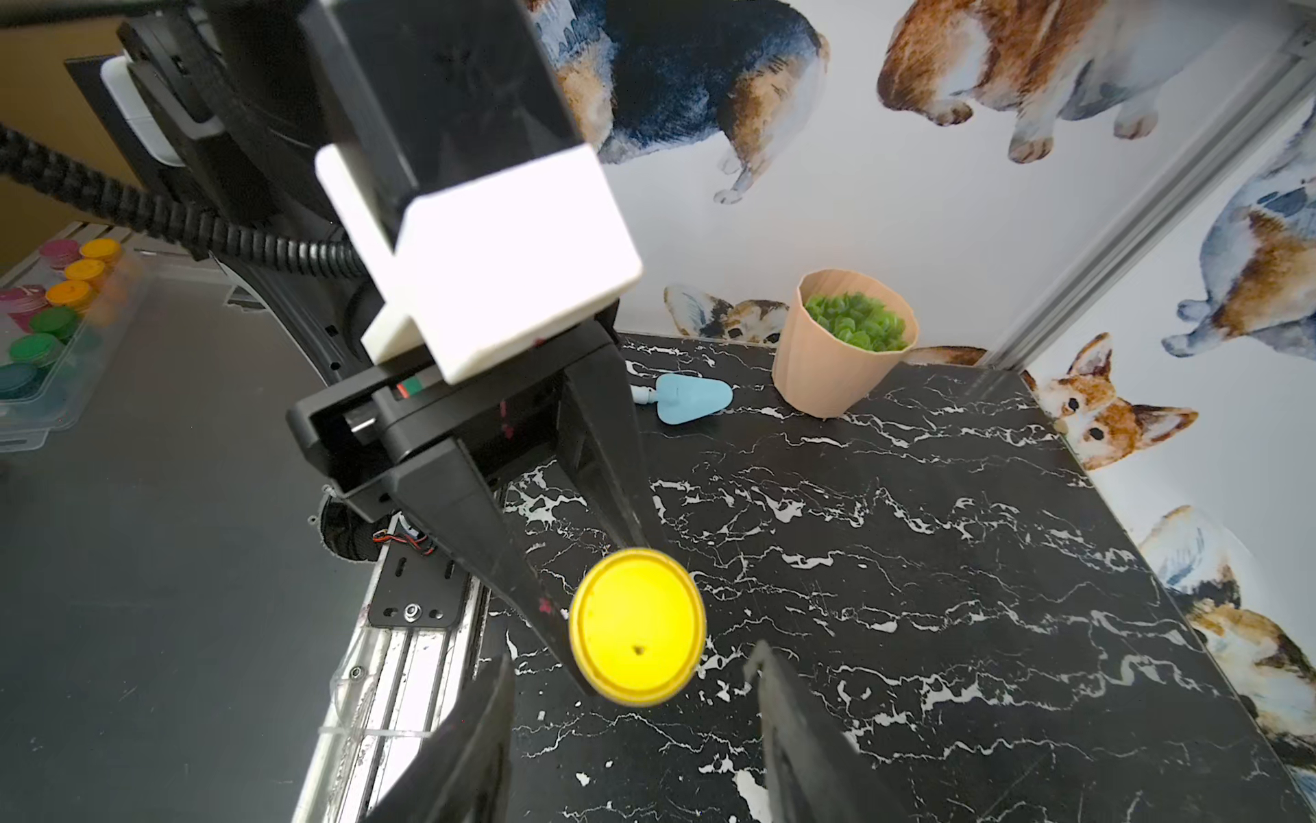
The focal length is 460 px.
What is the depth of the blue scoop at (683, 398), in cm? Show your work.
True size ≈ 5.9 cm
Edge pixels: (675, 373), (690, 421)
Size in pixels = √((690 − 675)² + (421 − 373)²) = 50 px
Distance from the camera = focal length × true size / size in pixels = 460 × 5.9 / 50 = 54.3 cm
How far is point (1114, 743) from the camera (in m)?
0.389
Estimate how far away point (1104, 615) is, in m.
0.457
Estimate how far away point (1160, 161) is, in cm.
49.9
